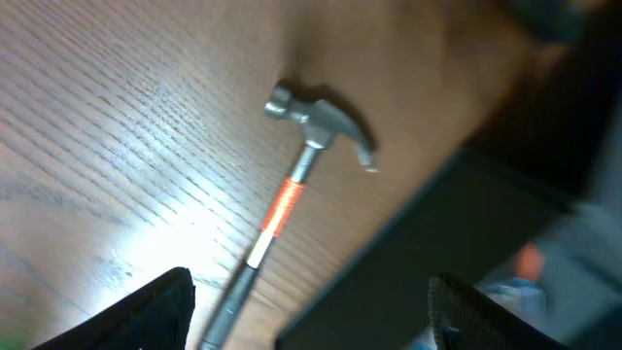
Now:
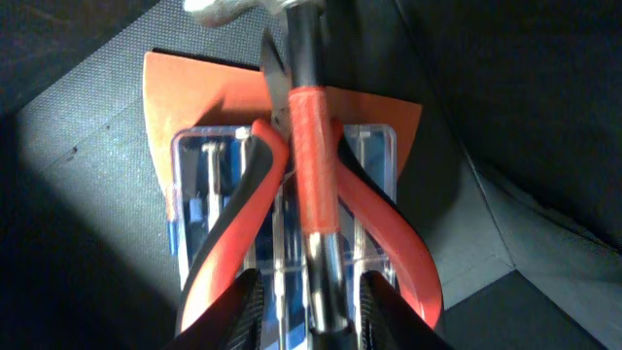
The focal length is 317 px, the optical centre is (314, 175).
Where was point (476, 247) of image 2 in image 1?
[582, 294]
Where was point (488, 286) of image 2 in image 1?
[599, 315]
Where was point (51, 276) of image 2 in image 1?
out of view
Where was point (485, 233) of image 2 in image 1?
[586, 285]
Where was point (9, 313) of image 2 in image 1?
out of view
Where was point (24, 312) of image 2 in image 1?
out of view
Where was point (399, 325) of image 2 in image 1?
on the gripper
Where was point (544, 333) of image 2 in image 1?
out of view
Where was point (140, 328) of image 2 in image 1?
out of view
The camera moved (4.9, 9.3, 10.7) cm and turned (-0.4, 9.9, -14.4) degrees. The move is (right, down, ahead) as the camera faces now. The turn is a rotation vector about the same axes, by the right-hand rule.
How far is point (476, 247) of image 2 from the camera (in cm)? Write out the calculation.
In image 1: (582, 294)
Lens distortion: small
Without the rotation = (582, 294) rotated by (0.4, -9.9, 14.4) degrees = (467, 328)
Parallax in y = 328 - 247 = 81 px
Pixels from centre = 328 - 175 = 153 px
Depth = (focal length * move down - pixels from centre * move ahead) / parallax = (317 * 9.3 - 153 * 10.7) / 81 = (2948.1 - 1637.1) / 81 = 1311 / 81 = 16.2 cm
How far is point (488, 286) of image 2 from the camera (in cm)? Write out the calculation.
In image 1: (599, 315)
Lens distortion: small
Without the rotation = (599, 315) rotated by (0.4, -9.9, 14.4) degrees = (476, 349)
Parallax in y = 349 - 286 = 63 px
Pixels from centre = 349 - 175 = 174 px
Depth = (focal length * move down - pixels from centre * move ahead) / parallax = (317 * 9.3 - 174 * 10.7) / 63 = (2948.1 - 1861.8) / 63 = 1086.3 / 63 = 17.2 cm
